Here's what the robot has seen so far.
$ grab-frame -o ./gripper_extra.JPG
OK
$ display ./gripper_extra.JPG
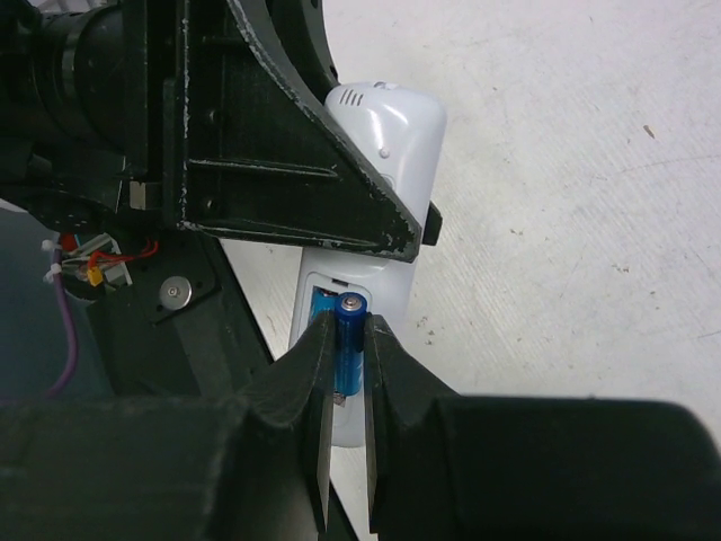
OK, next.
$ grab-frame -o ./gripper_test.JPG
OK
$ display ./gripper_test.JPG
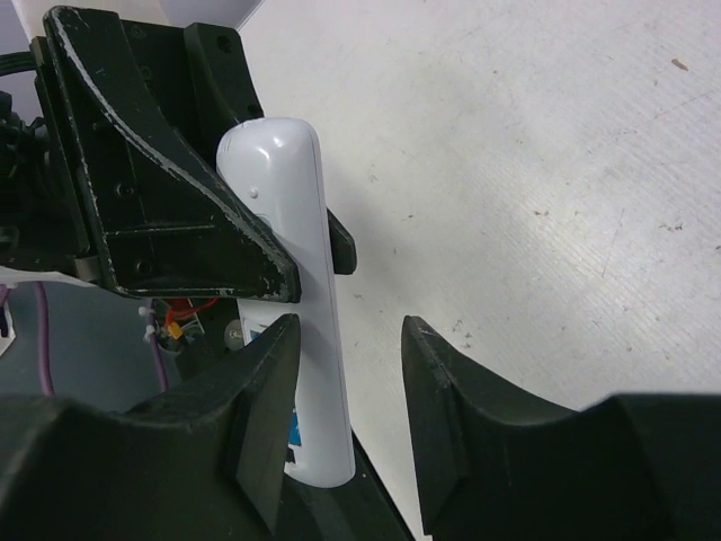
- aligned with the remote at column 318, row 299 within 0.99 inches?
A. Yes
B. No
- A. Yes
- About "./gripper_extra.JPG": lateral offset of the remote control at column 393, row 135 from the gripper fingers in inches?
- Right 0.6 inches
